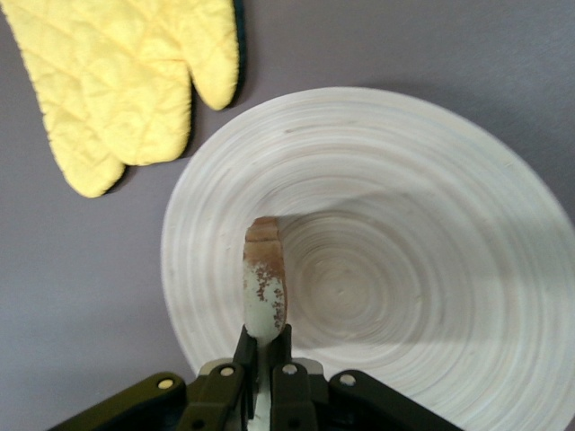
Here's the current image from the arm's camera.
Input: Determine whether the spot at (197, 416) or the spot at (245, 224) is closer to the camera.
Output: spot at (197, 416)
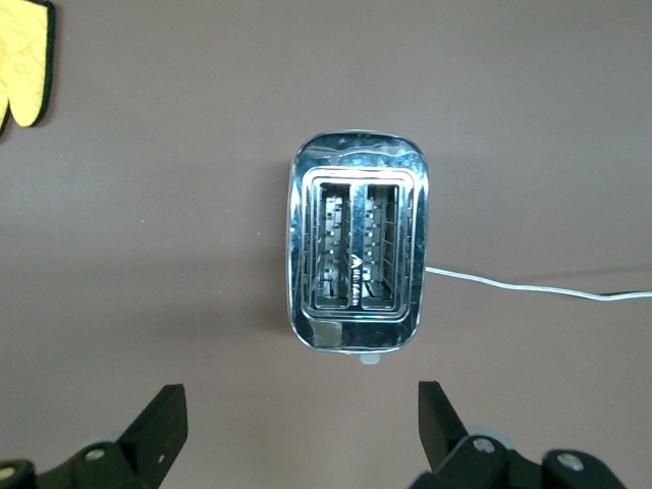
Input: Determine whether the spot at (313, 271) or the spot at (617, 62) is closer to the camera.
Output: spot at (313, 271)
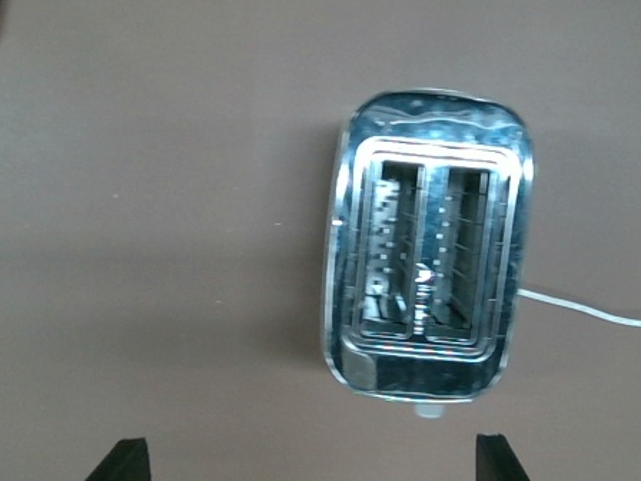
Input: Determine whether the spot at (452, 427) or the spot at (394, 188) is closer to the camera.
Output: spot at (394, 188)
